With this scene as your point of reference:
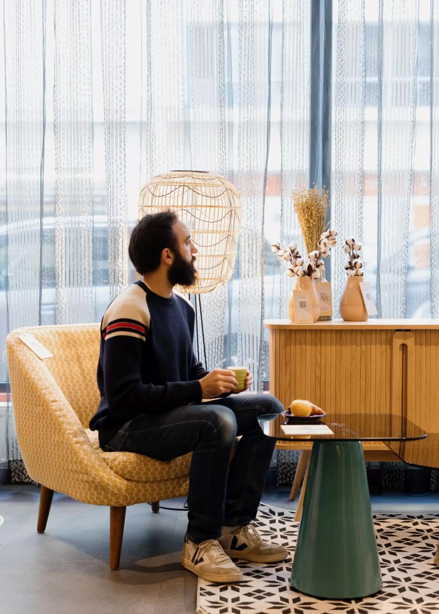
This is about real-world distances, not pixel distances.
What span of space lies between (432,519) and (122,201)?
207cm

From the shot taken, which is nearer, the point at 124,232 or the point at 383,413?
the point at 383,413

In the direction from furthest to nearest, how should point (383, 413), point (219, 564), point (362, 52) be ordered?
point (362, 52), point (383, 413), point (219, 564)

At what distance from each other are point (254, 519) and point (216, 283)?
1.05 metres

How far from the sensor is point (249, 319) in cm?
352

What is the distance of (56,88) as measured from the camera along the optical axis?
3467 millimetres

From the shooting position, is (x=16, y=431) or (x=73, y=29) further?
(x=73, y=29)

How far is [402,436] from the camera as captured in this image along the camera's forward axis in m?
2.17

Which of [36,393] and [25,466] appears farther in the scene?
[25,466]

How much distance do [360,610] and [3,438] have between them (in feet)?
6.86

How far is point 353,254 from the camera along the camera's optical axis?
10.8 feet

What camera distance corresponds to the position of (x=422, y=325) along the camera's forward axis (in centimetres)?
302

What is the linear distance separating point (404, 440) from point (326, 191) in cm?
157

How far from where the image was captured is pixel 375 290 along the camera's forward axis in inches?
139

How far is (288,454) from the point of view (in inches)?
138

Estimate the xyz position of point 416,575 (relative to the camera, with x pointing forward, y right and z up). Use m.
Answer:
(2.43, 0.68, -0.93)

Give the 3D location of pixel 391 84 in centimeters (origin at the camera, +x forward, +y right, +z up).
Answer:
(346, 85, 110)

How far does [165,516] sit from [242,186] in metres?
1.62

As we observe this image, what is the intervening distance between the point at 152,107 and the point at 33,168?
67 cm

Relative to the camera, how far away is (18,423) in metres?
2.77

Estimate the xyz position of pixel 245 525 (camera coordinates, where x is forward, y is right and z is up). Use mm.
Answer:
(2572, 94, -803)

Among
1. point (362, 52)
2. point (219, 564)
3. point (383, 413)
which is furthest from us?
point (362, 52)

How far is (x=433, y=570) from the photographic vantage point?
8.13 ft
